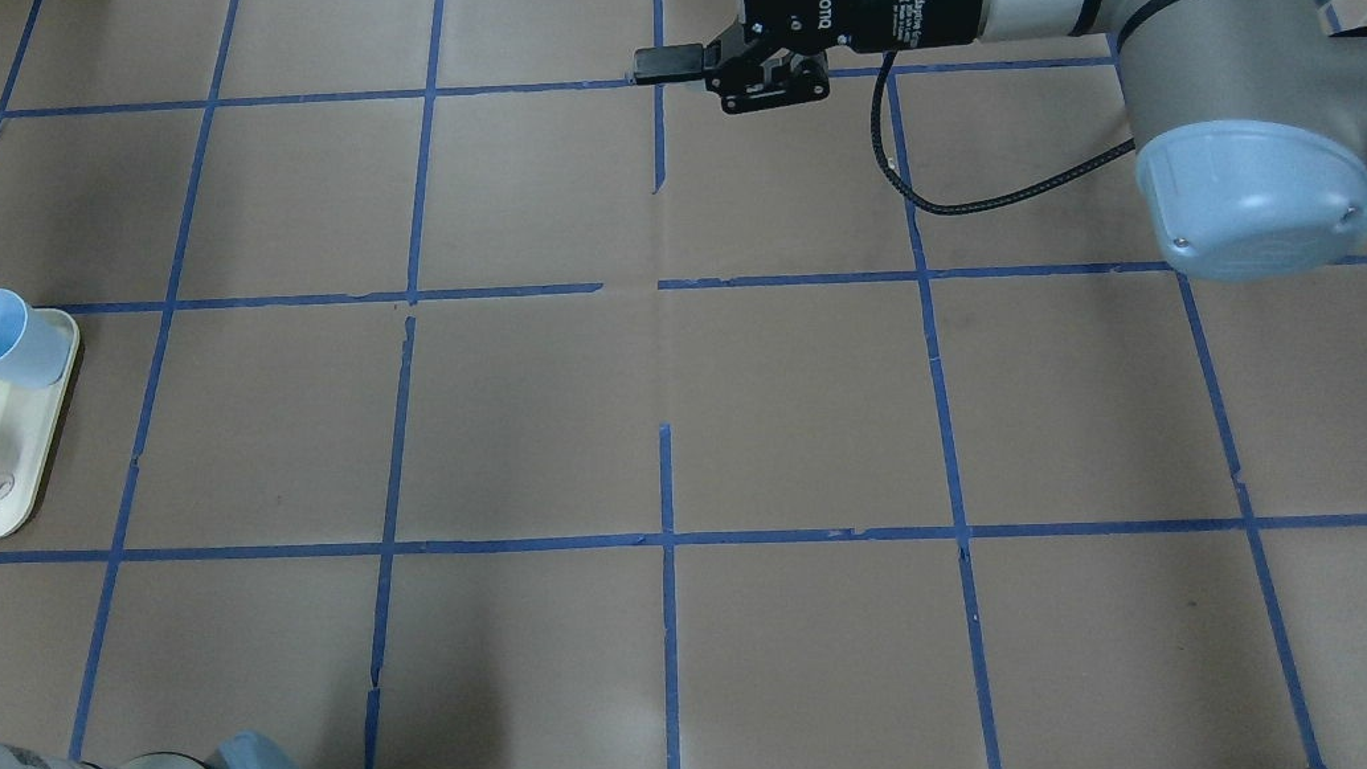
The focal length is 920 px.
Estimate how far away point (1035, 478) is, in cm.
79.2
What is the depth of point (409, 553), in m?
0.79
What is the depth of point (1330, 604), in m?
0.74
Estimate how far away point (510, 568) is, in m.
0.78
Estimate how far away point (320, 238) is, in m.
0.93
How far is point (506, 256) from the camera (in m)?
0.91
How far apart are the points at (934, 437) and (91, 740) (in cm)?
73.8
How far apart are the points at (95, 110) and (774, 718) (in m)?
0.92
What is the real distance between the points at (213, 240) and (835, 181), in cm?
62.9
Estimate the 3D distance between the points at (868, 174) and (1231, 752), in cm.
56.3
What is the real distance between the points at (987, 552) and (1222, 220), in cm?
48.4
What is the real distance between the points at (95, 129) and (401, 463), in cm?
52.9
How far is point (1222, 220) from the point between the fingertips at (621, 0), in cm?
28.7
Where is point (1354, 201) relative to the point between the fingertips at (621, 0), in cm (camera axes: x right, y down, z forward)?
27.3, 11.6, -12.9
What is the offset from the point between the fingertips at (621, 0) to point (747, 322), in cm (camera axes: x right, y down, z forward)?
10.8, 17.3, 39.3
